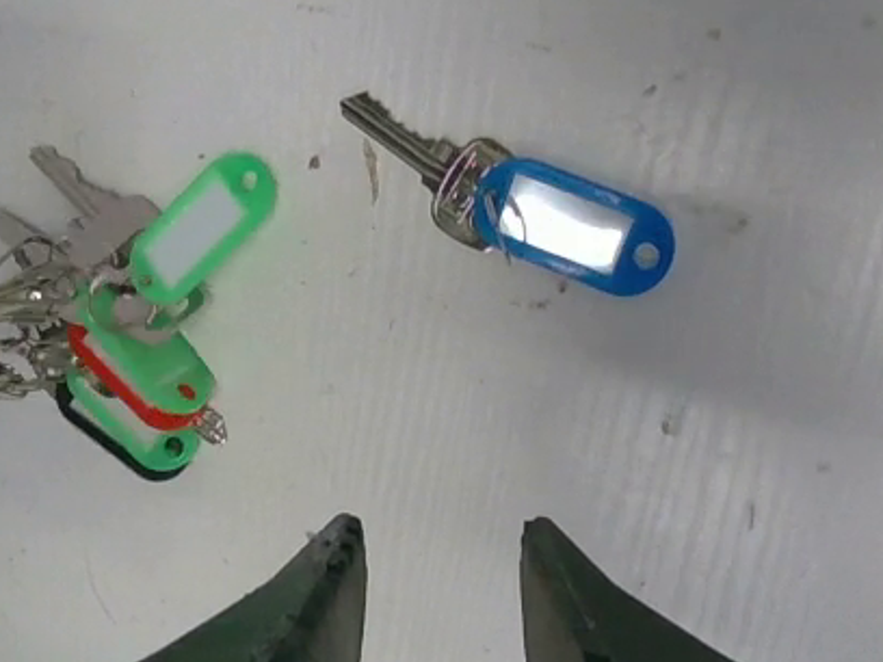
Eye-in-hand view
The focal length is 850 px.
hmm, the blue-tagged key @ <568, 226>... left of my hand or right? Answer in a sentence. Answer: That's right.
Robot self-check: advance 140 mm in gripper direction; still short of the blue-tagged key @ <568, 226>? True or false? Answer: False.
